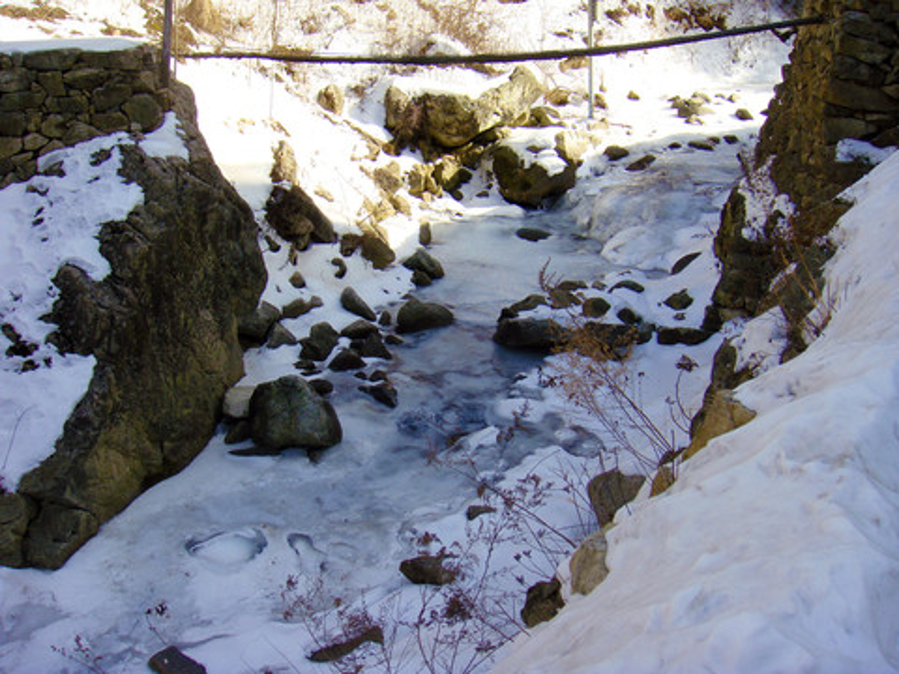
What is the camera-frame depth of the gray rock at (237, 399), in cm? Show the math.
Edge pixels: (239, 384), (239, 419)
True size across the view ≈ 27.1 cm
Size in pixels = 419 - 384 = 35 px
Focal length ≈ 760 px
Distance from the camera = focal length × true size / size in pixels = 760 × 27.1 / 35 = 588.5 cm
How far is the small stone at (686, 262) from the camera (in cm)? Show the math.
Edge pixels: (670, 274), (699, 251)
True size across the view ≈ 44.6 cm
Size in pixels = √((699 - 670)² + (274 - 251)²) = 37 px
Distance from the camera = focal length × true size / size in pixels = 760 × 44.6 / 37 = 916.1 cm
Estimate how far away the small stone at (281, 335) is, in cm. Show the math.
Edge pixels: (265, 343), (297, 343)
True size across the view ≈ 31.7 cm
Size in pixels = 297 - 265 = 32 px
Distance from the camera = focal length × true size / size in pixels = 760 × 31.7 / 32 = 752.9 cm
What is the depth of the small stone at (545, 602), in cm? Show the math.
Edge pixels: (557, 578), (526, 627)
True size across the view ≈ 23.6 cm
Size in pixels = √((557 - 526)² + (627 - 578)²) = 58 px
Distance from the camera = focal length × true size / size in pixels = 760 × 23.6 / 58 = 309.2 cm
